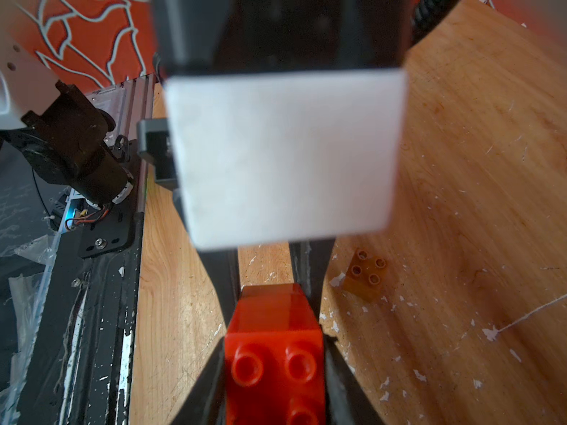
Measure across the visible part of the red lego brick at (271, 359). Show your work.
Physical size ≈ 3.1 cm
Edge pixels: (225, 360), (323, 358)
Size in the image = √((323 - 225)² + (360 - 358)²) = 98 px
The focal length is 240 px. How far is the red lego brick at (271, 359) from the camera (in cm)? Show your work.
Distance = focal length × physical size / size in the image = 240 × 3.1 / 98 = 7.6 cm
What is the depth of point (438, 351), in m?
0.222
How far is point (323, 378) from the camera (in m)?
0.078
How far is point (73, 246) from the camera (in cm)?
33.8
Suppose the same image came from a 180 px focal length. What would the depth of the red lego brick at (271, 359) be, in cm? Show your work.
Distance = focal length × physical size / size in the image = 180 × 3.1 / 98 = 5.7 cm
